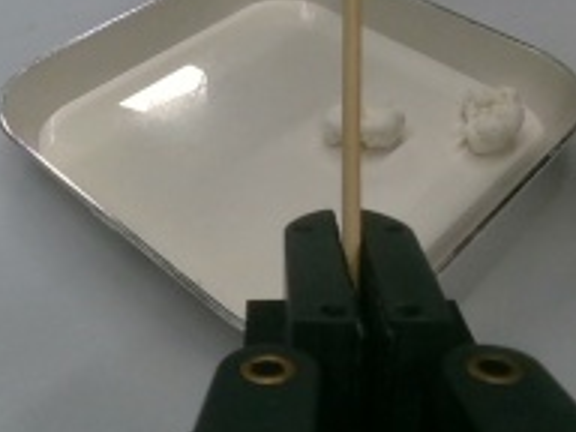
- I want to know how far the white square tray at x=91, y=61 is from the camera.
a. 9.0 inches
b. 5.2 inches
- a. 9.0 inches
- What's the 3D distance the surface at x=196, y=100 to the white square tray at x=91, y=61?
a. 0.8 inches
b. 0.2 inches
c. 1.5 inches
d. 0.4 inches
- c. 1.5 inches
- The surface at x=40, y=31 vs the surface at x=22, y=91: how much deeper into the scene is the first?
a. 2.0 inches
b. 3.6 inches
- a. 2.0 inches
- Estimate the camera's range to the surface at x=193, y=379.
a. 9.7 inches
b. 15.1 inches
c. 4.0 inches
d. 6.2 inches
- d. 6.2 inches
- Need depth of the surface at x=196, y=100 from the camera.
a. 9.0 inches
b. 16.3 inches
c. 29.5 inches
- a. 9.0 inches
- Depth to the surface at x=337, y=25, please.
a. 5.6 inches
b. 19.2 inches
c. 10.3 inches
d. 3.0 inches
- c. 10.3 inches
